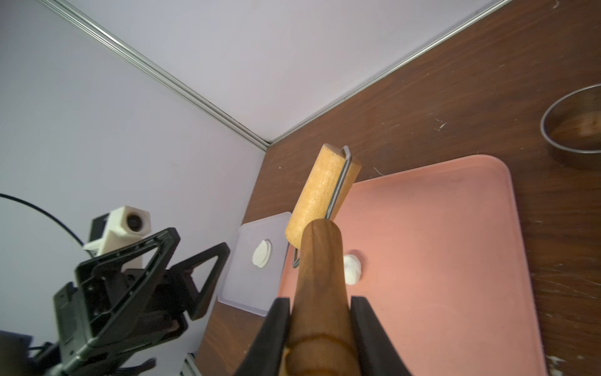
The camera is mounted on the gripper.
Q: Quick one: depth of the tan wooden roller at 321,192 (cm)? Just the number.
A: 19.0
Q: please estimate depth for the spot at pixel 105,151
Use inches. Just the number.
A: 22.4
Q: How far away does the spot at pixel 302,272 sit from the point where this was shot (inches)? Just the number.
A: 4.4
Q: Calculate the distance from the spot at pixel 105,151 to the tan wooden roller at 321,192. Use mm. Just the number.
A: 691
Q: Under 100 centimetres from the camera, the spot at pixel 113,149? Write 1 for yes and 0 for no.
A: 1
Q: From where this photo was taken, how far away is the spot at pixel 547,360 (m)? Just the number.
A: 0.178
